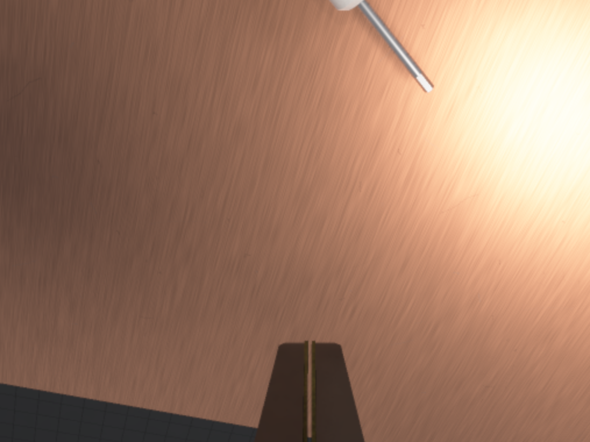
estimated depth of the spot at pixel (57, 73): 29.0 centimeters
3D dist the spot at pixel (7, 258) to the spot at pixel (334, 84): 20.9 centimeters
depth order the spot at pixel (7, 258) vs the spot at pixel (73, 392) - farther: the spot at pixel (73, 392)
